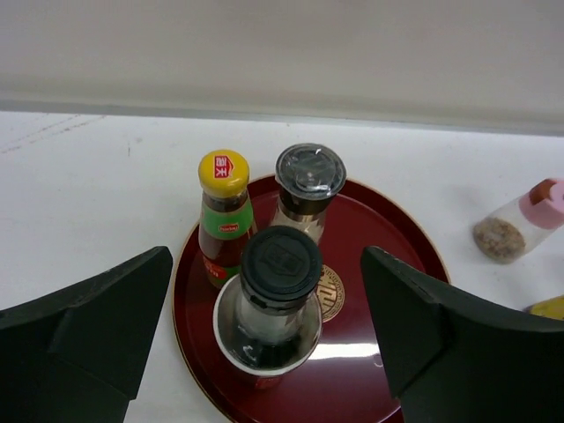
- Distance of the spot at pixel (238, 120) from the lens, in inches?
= 20.2
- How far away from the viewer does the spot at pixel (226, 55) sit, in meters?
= 0.453
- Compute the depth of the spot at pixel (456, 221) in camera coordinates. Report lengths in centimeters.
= 45.4
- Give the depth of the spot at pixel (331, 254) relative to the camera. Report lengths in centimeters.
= 41.0
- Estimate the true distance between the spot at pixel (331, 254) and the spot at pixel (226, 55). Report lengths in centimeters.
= 29.4
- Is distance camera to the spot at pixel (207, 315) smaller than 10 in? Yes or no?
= No
